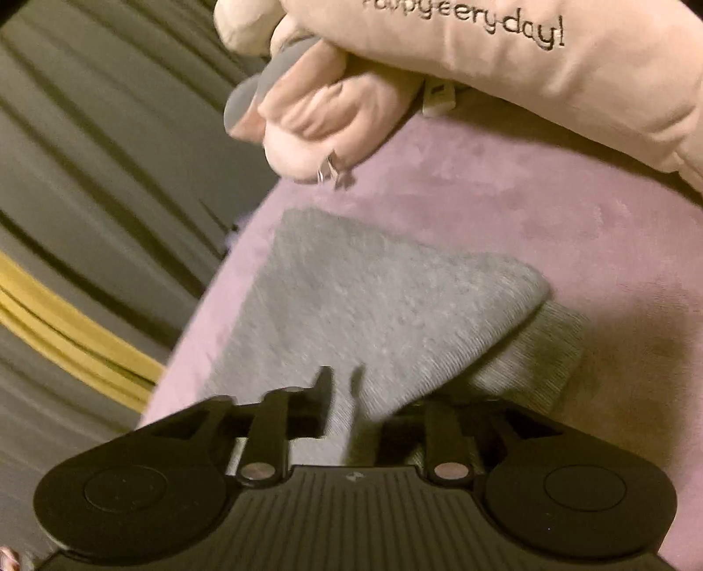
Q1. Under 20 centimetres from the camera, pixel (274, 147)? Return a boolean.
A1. false

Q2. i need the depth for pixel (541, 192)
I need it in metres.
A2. 0.178 metres

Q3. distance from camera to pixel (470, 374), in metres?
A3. 0.128 metres

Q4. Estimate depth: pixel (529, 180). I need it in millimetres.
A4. 189 millimetres

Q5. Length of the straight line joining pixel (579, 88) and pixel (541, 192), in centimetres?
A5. 7.6 centimetres

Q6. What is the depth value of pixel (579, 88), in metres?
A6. 0.121 metres

